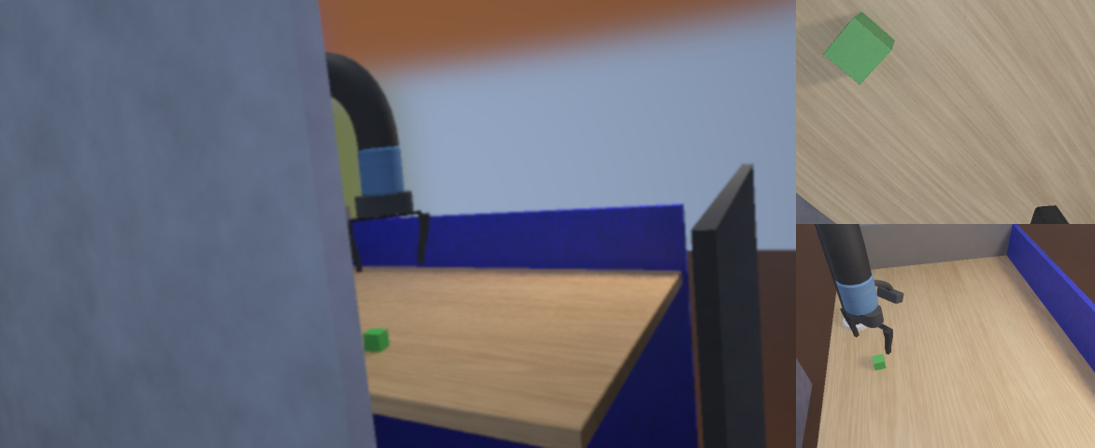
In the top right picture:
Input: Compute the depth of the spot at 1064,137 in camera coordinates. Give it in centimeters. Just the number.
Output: 26.7
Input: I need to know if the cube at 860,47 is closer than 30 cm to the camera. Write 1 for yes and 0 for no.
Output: 1
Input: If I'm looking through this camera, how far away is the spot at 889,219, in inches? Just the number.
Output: 11.4
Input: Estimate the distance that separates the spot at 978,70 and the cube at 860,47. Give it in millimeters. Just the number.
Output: 90
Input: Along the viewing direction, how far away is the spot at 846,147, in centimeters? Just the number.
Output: 25.3
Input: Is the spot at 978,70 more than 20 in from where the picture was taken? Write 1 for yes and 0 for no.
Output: 0
